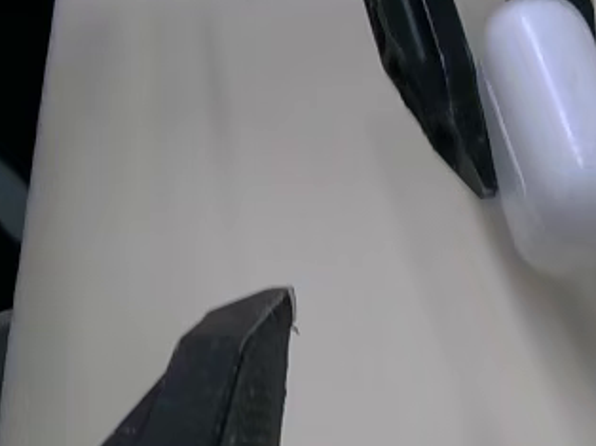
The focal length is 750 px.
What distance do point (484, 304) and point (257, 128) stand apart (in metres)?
0.117

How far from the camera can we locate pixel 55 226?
0.977 feet

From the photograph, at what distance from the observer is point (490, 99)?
0.498ft

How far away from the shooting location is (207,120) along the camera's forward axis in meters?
0.303

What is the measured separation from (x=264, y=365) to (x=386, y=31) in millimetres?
102

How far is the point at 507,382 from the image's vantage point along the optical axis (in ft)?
0.698

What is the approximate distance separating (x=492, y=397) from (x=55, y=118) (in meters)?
0.219

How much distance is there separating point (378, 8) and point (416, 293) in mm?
103

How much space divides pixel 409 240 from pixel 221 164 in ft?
0.272

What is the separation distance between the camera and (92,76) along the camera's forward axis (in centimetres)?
33.7

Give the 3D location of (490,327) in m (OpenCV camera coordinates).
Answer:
(0.059, 0.032, 0.223)

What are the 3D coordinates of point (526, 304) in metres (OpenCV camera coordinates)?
(0.071, 0.025, 0.224)

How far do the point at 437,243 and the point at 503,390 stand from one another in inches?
2.16

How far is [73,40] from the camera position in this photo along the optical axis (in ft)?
1.158

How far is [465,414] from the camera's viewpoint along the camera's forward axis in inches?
8.30

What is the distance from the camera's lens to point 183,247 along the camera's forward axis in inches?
10.77

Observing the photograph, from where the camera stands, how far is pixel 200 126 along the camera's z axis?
0.993ft

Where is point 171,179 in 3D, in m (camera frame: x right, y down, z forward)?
(-0.047, -0.017, 0.292)
